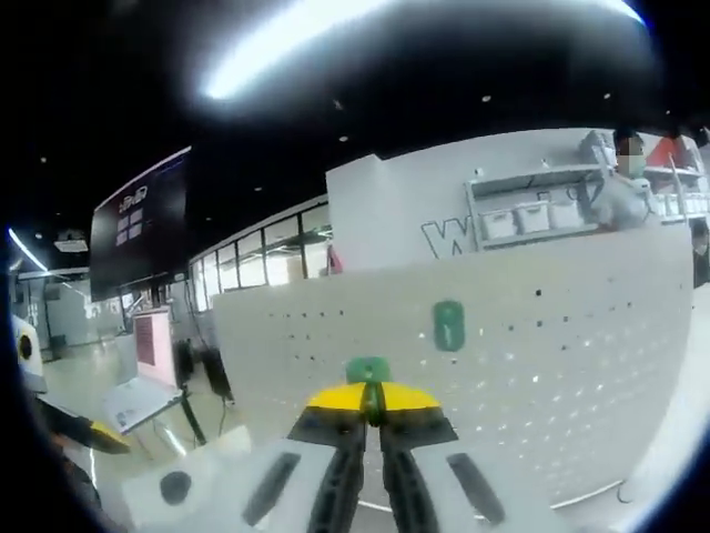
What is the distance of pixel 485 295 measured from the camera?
175 millimetres

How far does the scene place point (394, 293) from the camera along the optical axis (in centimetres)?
20.9

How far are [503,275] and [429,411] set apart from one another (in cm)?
13.5

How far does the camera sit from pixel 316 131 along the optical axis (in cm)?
220.6

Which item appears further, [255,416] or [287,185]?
[287,185]

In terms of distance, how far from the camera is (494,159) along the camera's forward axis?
7.431 feet

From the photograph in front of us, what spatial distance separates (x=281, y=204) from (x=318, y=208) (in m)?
0.72

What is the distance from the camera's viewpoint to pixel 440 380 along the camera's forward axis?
0.631 feet

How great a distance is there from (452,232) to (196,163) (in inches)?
129.90

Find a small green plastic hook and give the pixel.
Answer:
[368, 370]

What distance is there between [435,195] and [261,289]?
268.7 cm

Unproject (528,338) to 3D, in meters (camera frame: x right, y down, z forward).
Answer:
(0.133, 0.055, 0.159)

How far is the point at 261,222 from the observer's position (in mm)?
4580

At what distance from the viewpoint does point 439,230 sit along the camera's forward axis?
263.4 centimetres

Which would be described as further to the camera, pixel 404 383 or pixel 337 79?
pixel 337 79

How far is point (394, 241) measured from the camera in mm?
2668

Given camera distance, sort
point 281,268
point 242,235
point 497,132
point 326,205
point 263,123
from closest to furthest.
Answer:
1. point 263,123
2. point 497,132
3. point 326,205
4. point 281,268
5. point 242,235

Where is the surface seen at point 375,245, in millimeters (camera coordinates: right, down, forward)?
(66, -313, 2755)
